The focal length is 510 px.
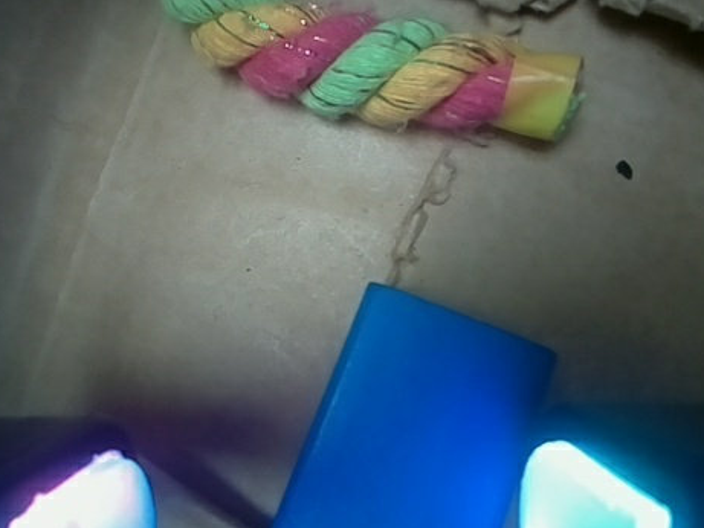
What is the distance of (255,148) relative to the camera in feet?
0.32

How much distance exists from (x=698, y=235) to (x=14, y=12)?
0.441 feet

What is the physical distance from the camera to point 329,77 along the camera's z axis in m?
0.08

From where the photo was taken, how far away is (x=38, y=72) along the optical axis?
0.314ft

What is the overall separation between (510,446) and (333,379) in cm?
2.7

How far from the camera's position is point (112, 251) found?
9.7 cm

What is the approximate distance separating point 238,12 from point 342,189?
35 mm

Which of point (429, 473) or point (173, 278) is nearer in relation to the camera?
point (429, 473)

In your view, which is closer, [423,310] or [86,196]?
[423,310]

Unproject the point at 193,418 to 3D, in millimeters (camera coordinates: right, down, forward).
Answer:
(-30, 29, 92)

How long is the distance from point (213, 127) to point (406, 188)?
4.0cm

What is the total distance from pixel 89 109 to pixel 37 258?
32 mm

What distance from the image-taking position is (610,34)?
92mm

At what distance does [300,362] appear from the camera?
0.09m

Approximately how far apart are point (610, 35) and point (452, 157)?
3.7 centimetres

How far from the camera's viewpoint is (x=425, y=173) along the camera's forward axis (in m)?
0.09

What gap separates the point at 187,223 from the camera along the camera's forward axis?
9.6 cm

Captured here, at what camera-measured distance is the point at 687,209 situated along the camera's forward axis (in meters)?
0.09

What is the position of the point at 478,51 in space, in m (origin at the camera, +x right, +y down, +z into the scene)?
(0.020, -0.033, 0.079)

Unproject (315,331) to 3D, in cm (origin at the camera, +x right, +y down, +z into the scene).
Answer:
(-0.7, 1.2, 9.2)

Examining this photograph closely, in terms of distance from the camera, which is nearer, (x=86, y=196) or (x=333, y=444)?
(x=333, y=444)
